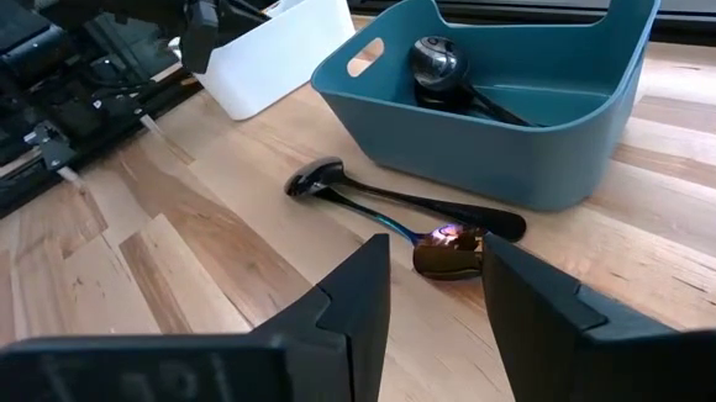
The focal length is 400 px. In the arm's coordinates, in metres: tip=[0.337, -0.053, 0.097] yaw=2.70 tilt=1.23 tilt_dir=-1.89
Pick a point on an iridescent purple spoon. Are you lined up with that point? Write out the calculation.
Iridescent purple spoon: at (447, 252)
Where the gripper would land if it went straight down: (507, 396)
Offset right in the picture ≈ -0.015 m
Offset up in the picture ≈ 0.067 m
Picture right, in the arm's axes = (cos(yaw), sin(yaw)) = (cos(2.70), sin(2.70)) = (-0.904, 0.427)
Picture up, in the arm's axes = (-sin(yaw), cos(yaw)) = (-0.427, -0.904)
Move = offset right * picture right + offset up * picture up = -0.015 * (-0.904, 0.427) + 0.067 * (-0.427, -0.904) = (-0.015, -0.067) m
Target = tip + move = (0.337, -0.053) + (-0.015, -0.067) = (0.322, -0.120) m
Length of the move = sqrt((-0.015)^2 + (-0.067)^2) = 0.069 m
Lined up (within 0.02 m)? 0.069 >= 0.02, so no
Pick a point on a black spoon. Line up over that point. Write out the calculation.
Black spoon: at (319, 180)
Where the gripper would land if it went straight down: (507, 396)
Offset right in the picture ≈ -0.110 m
Offset up in the picture ≈ 0.165 m
Picture right, in the arm's axes = (cos(yaw), sin(yaw)) = (cos(2.70), sin(2.70)) = (-0.904, 0.427)
Picture up, in the arm's axes = (-sin(yaw), cos(yaw)) = (-0.427, -0.904)
Move = offset right * picture right + offset up * picture up = -0.110 * (-0.904, 0.427) + 0.165 * (-0.427, -0.904) = (0.029, -0.196) m
Target = tip + move = (0.337, -0.053) + (0.029, -0.196) = (0.366, -0.249) m
Length of the move = sqrt(0.029^2 + (-0.196)^2) = 0.198 m
Lined up before the move (within 0.02 m)? 0.198 >= 0.02, so no
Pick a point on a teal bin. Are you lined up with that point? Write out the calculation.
Teal bin: at (495, 94)
Where the gripper would land if it went straight down: (507, 396)
Offset right in the picture ≈ 0.037 m (as if seen from straight overhead; perspective puts the point's pixel left of the landing spot)
Offset up in the picture ≈ 0.229 m
Picture right, in the arm's axes = (cos(yaw), sin(yaw)) = (cos(2.70), sin(2.70)) = (-0.904, 0.427)
Picture up, in the arm's axes = (-sin(yaw), cos(yaw)) = (-0.427, -0.904)
Move = offset right * picture right + offset up * picture up = 0.037 * (-0.904, 0.427) + 0.229 * (-0.427, -0.904) = (-0.131, -0.191) m
Target = tip + move = (0.337, -0.053) + (-0.131, -0.191) = (0.206, -0.244) m
Length of the move = sqrt((-0.131)^2 + (-0.191)^2) = 0.232 m
Lined up (within 0.02 m)? 0.232 >= 0.02, so no
